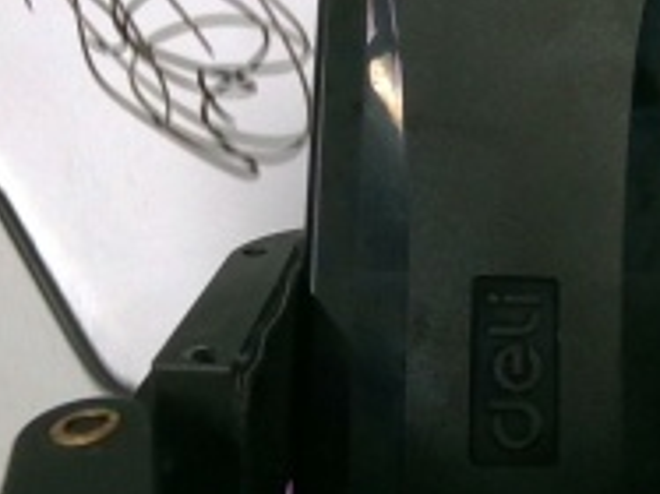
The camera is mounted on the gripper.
- Need depth of the eraser near (517, 213) from the camera.
- 7.5 cm from the camera.
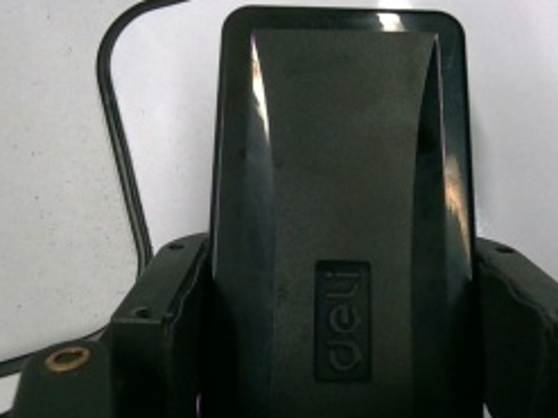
- Need depth of point (554, 64) from the camera.
- 13.0 cm from the camera.
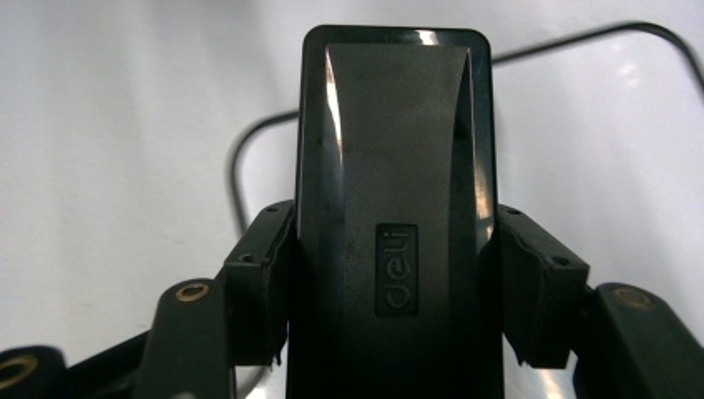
- Need depth of point (532, 47) from the camera.
- 12.6 cm from the camera.
